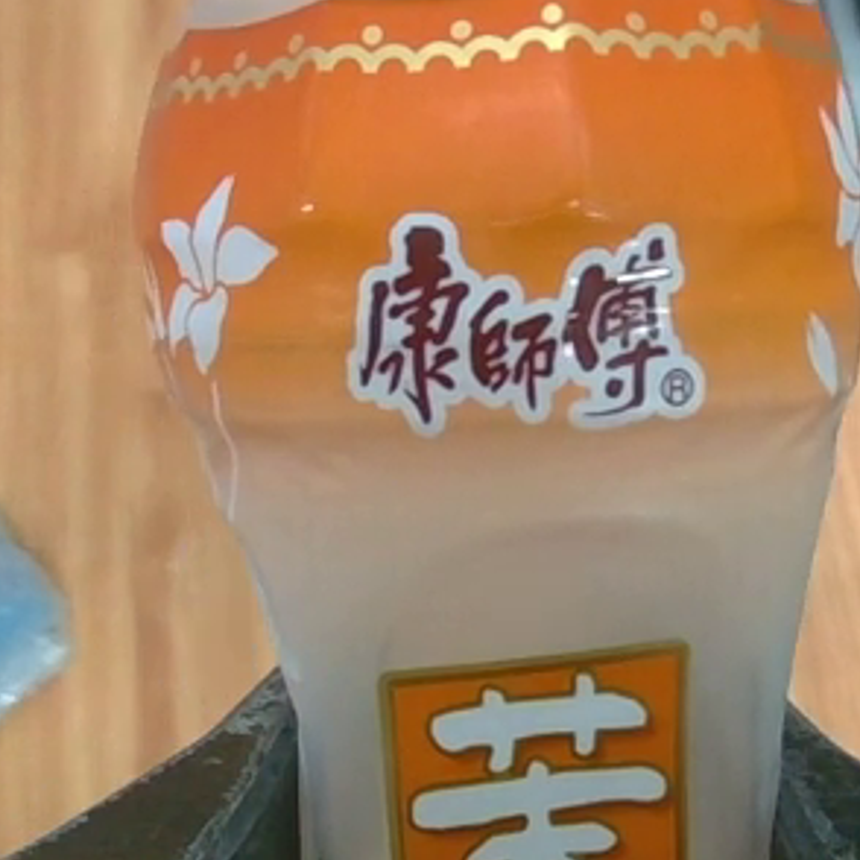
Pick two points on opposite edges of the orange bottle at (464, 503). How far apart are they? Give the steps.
True size: about 4.2 cm
Opposite edges: (220, 503), (823, 503)
Size in the image = 823 - 220 = 603 px
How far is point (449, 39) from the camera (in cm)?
7.6
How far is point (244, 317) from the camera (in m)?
0.079
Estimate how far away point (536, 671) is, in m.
0.086
